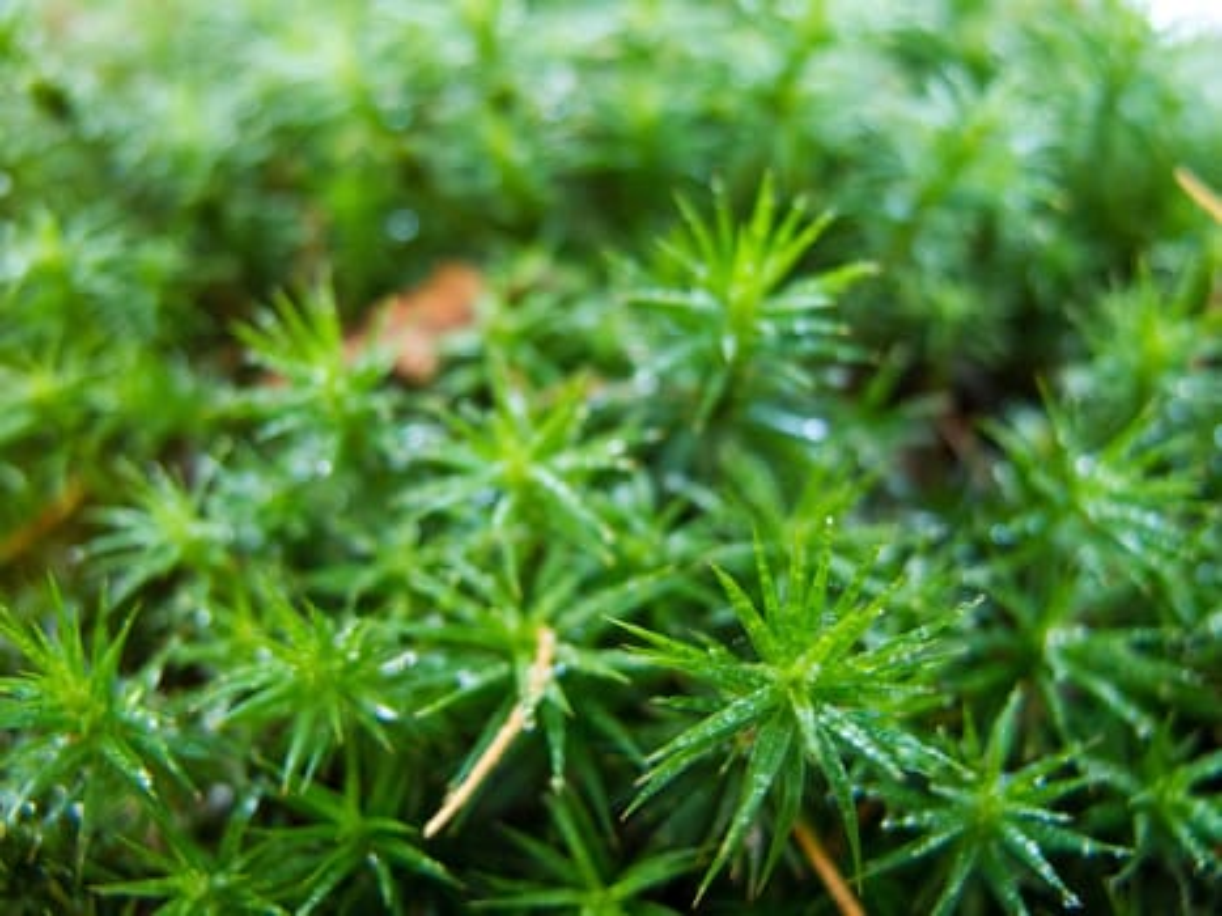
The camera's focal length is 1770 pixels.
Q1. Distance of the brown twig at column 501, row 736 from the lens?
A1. Estimated at 4.1 in.

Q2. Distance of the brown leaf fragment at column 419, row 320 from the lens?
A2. Estimated at 5.4 in.

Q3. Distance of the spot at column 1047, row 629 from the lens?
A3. Estimated at 4.4 in.

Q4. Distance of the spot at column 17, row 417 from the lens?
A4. Estimated at 4.9 in.

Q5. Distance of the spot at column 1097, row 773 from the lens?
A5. Estimated at 4.2 in.

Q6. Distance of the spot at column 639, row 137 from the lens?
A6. Estimated at 5.4 in.

